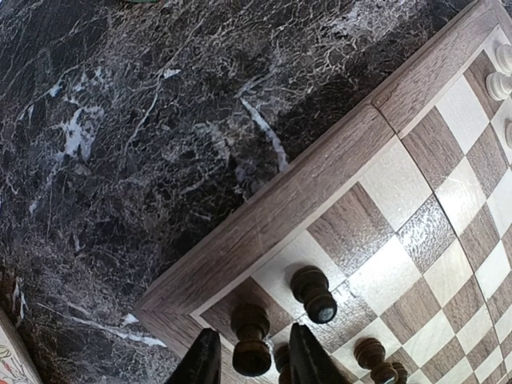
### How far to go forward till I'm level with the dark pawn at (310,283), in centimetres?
1.6cm.

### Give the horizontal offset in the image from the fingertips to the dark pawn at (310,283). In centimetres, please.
Right by 2.1cm.

